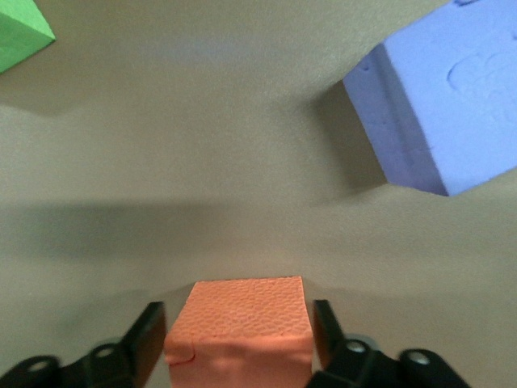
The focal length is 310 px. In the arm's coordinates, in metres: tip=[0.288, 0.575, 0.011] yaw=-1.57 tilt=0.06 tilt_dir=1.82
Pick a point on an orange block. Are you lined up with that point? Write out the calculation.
Orange block: pixel (243, 326)
Spot straight below the gripper: (239, 309)
Error right in the picture: about 0.006 m
Error up in the picture: about 0.012 m, ignoring height (the point only appears below the landing spot because of the viewpoint)
Picture right, in the arm's axes = (cos(yaw), sin(yaw)) = (cos(-1.57), sin(-1.57)) = (0.001, -1.000)
Picture up, in the arm's axes = (-sin(yaw), cos(yaw)) = (1.000, 0.001)
Move = error right * picture right + error up * picture up = 0.006 * (0.001, -1.000) + 0.012 * (1.000, 0.001) = (0.012, -0.006) m
Target = tip + move = (0.288, 0.575) + (0.012, -0.006) = (0.300, 0.569) m
Distance to move = sqrt(0.012^2 + (-0.006)^2) = 0.013 m
Lined up (within 0.02 m)? 0.013 < 0.02, so yes
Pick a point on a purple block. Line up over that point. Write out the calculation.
Purple block: pixel (444, 114)
Spot straight below the gripper: (239, 309)
Error right in the picture: about 0.075 m
Error up in the picture: about 0.093 m
Picture right, in the arm's axes = (cos(yaw), sin(yaw)) = (cos(-1.57), sin(-1.57)) = (0.001, -1.000)
Picture up, in the arm's axes = (-sin(yaw), cos(yaw)) = (1.000, 0.001)
Move = error right * picture right + error up * picture up = 0.075 * (0.001, -1.000) + 0.093 * (1.000, 0.001) = (0.093, -0.075) m
Target = tip + move = (0.288, 0.575) + (0.093, -0.075) = (0.381, 0.500) m
Distance to move = sqrt(0.093^2 + (-0.075)^2) = 0.119 m
Lined up before moving (within 0.02 m)? 0.119 >= 0.02, so no
